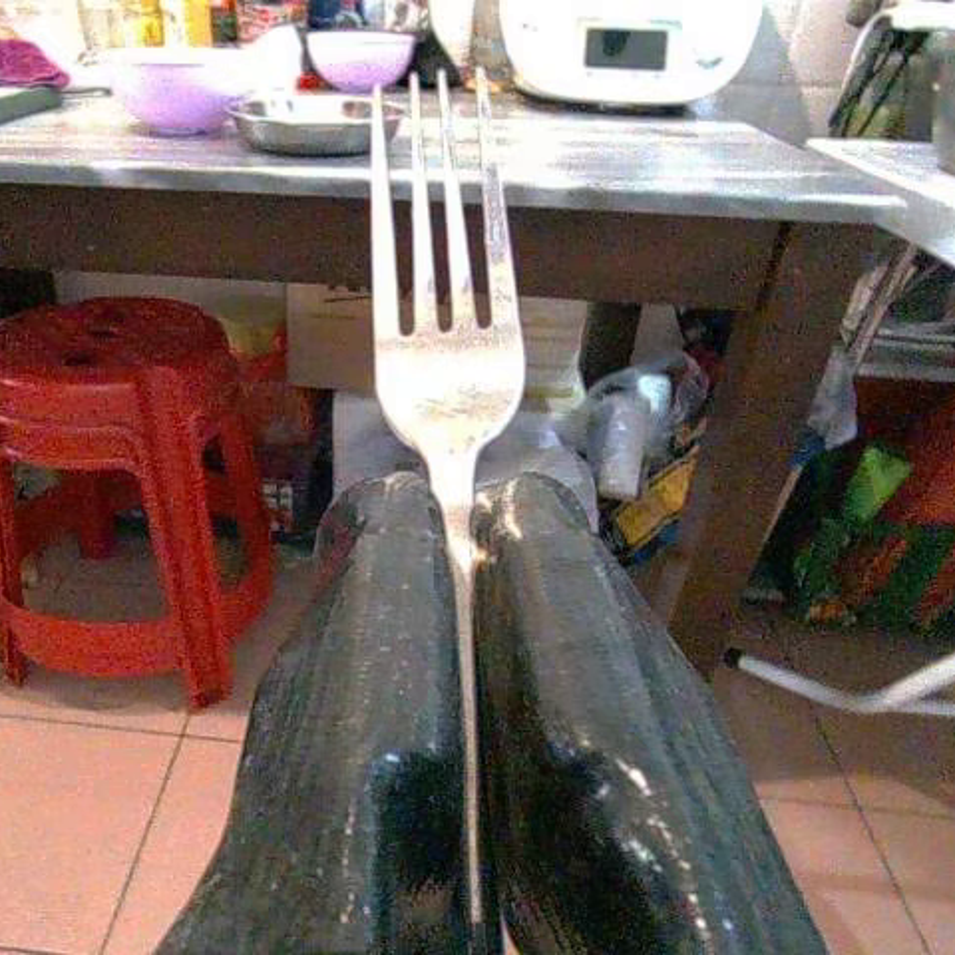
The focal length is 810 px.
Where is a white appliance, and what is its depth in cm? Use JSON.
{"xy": [577, 50], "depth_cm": 90.9}
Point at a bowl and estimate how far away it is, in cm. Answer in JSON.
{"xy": [357, 60], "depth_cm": 100.2}
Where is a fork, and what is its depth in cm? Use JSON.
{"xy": [450, 386], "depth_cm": 11.9}
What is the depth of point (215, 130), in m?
0.756
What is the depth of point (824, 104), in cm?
116.5
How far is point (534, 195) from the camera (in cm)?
59.5
